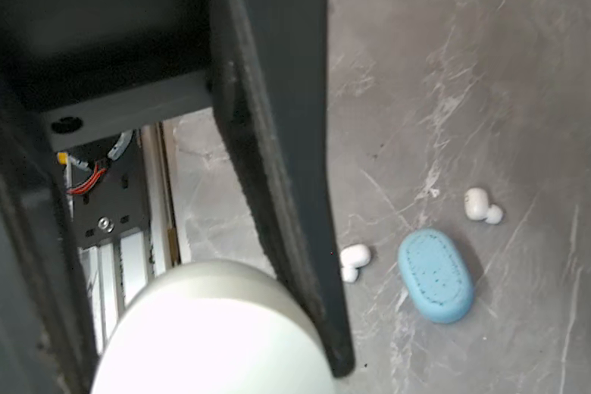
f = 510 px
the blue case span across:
3.9 cm
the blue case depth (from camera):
32.4 cm
